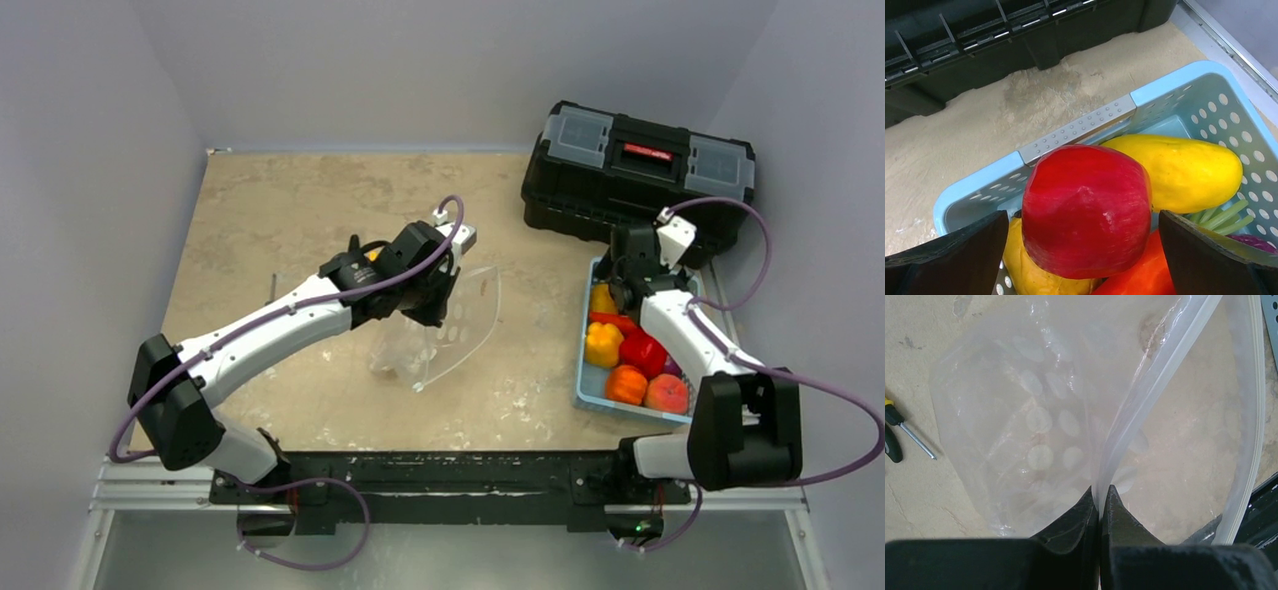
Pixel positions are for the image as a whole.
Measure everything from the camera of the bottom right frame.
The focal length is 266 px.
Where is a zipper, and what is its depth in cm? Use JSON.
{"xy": [1259, 418], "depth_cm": 33.9}
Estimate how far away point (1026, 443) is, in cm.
30.1
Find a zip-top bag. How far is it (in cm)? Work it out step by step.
Pixel: (1038, 418)
Edges: (937, 419), (1263, 419)
Size in the image = 1263 - 937 = 326 px
True size ≈ 38.3 cm
Depth = focal length × true size / size in the image = 266 × 38.3 / 326 = 31.3 cm
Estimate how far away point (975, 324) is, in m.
0.267
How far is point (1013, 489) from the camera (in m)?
0.307
